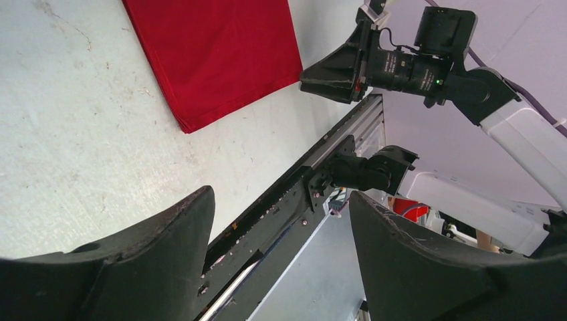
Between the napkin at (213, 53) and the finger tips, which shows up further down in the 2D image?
the finger tips
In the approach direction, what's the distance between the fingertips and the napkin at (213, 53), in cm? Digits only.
22.1
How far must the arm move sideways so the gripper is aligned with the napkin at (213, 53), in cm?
left: 7.9
